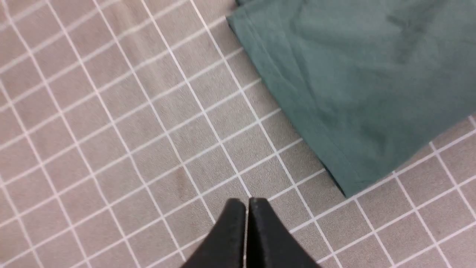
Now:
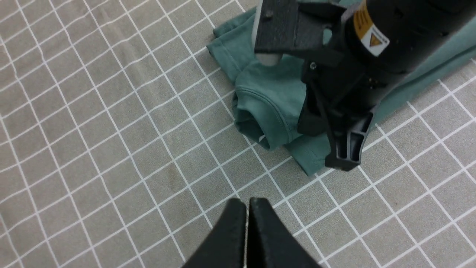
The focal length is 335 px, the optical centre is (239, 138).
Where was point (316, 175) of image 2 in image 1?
[352, 193]
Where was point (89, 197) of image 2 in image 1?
[80, 201]
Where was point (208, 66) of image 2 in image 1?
[227, 44]
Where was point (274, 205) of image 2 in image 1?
[300, 225]
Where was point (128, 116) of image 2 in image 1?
[125, 104]
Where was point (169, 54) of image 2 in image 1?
[176, 24]
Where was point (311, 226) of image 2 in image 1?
[341, 252]
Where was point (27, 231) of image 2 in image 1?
[8, 238]
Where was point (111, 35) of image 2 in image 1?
out of view
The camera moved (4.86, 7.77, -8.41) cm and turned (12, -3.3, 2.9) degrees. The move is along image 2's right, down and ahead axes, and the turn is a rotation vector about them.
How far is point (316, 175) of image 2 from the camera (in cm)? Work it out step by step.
In image 1: (352, 193)
Lens distortion: small
Corrected for the turn = (352, 193) rotated by (-12, 3.3, -2.9) degrees = (386, 264)
Disparity in y = 264 - 175 = 89 px
Pixels from centre = 264 - 138 = 126 px
Depth = (focal length × move down - pixels from centre × move ahead) / disparity = (335 × 7.77 - 126 × (-8.41)) / 89 = (2602.95 - (-1059.66)) / 89 = 3662.61 / 89 = 41.2 cm
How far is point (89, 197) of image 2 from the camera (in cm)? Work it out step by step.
In image 1: (80, 201)
Lens distortion: small
Corrected for the turn = (80, 201) rotated by (-12, 3.3, -2.9) degrees = (99, 283)
Disparity in y = 283 - 197 = 86 px
Pixels from centre = 283 - 138 = 145 px
Depth = (focal length × move down - pixels from centre × move ahead) / disparity = (335 × 7.77 - 145 × (-8.41)) / 86 = (2602.95 - (-1219.45)) / 86 = 3822.4 / 86 = 44.4 cm
